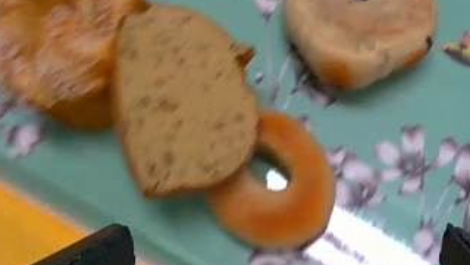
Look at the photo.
Operator: If the bread slice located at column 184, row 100 were slid to the green tray located at column 435, row 149, which way would it move in the image, down or up?
Robot: Down.
Operator: I'm curious, is the bread slice wider than 20 centimeters? Return a boolean.
Robot: False
Operator: right or left: where does the bread slice have to go to get to the green tray located at column 435, row 149?
Robot: Right.
